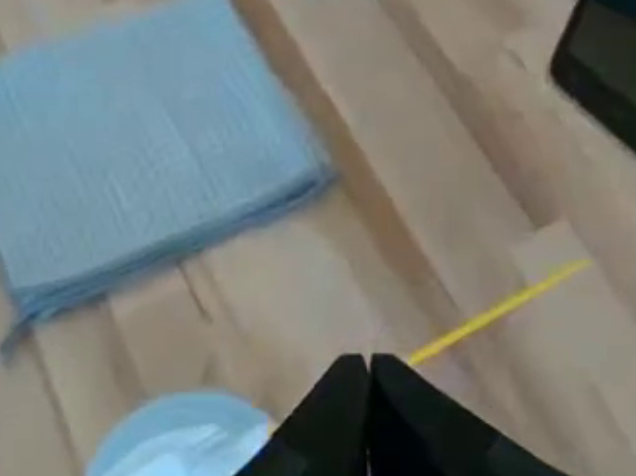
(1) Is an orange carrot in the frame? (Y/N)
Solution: N
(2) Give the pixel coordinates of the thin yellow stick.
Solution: (500, 309)
